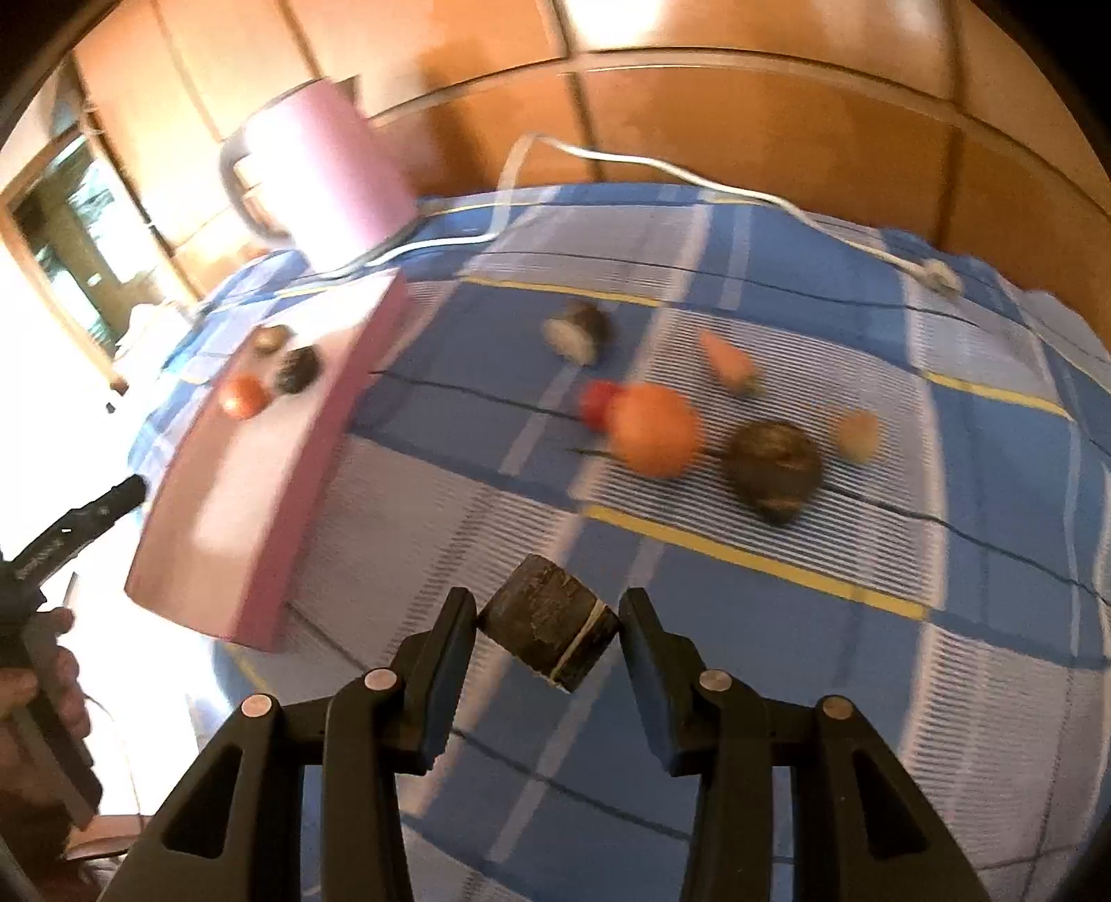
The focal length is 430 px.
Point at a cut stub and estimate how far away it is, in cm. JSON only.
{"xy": [546, 618], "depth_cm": 10.0}
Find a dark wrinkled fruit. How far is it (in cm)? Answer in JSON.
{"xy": [769, 461], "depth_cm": 15.1}
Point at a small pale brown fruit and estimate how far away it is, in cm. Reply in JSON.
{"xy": [858, 430], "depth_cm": 15.3}
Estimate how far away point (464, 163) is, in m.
0.429
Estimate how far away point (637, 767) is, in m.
0.122
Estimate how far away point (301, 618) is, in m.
0.180
